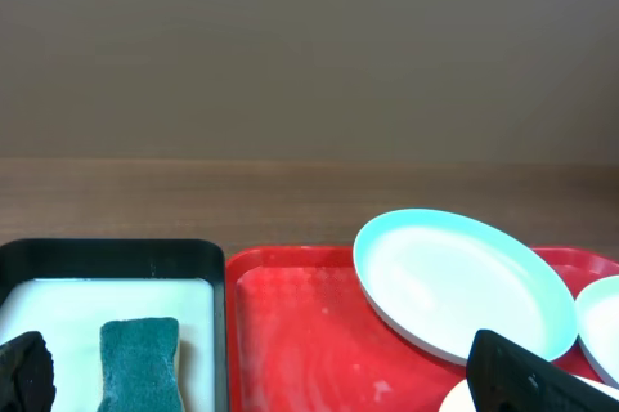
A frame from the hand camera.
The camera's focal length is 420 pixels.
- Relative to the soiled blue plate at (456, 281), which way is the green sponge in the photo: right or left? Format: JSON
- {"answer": "left"}
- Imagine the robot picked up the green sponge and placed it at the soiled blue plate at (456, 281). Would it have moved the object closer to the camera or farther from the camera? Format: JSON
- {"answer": "farther"}
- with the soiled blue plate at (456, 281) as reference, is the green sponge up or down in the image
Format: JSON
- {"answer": "down"}
